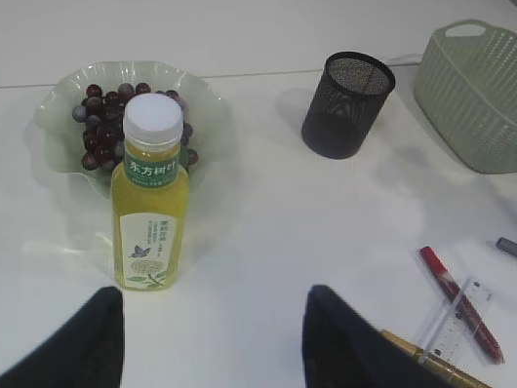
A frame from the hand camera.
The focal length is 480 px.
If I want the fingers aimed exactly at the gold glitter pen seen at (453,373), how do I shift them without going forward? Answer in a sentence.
In the wrist camera view, aligning the jaws with the gold glitter pen seen at (453,373) takes a move of 22.0 cm to the right and 23.7 cm down.

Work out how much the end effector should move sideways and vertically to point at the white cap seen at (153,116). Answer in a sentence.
The in-plane displacement between the gripper axis and the white cap seen at (153,116) amounts to 3.8 cm to the left and 0.5 cm up.

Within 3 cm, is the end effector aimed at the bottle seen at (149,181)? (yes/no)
no

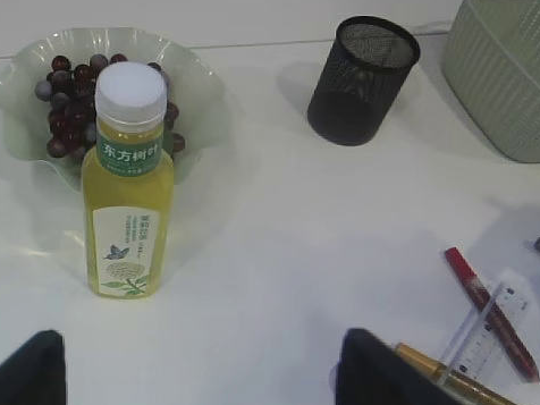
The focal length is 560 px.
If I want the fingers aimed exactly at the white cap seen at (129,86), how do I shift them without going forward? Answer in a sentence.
In the wrist camera view, aligning the jaws with the white cap seen at (129,86) takes a move of 3.9 cm to the left and 3.1 cm up.

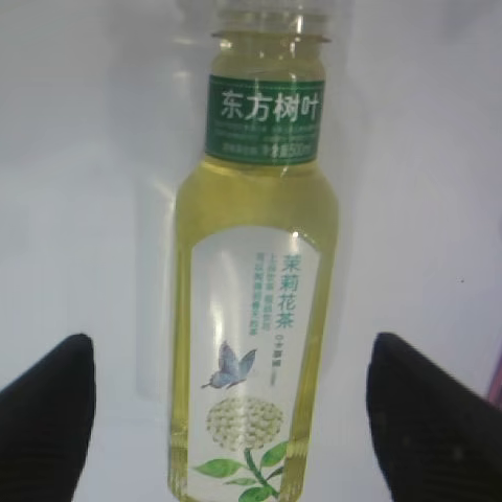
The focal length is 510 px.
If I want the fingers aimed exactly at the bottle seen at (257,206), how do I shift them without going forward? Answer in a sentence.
In the wrist camera view, aligning the jaws with the bottle seen at (257,206) takes a move of 0.9 cm to the right and 2.1 cm up.

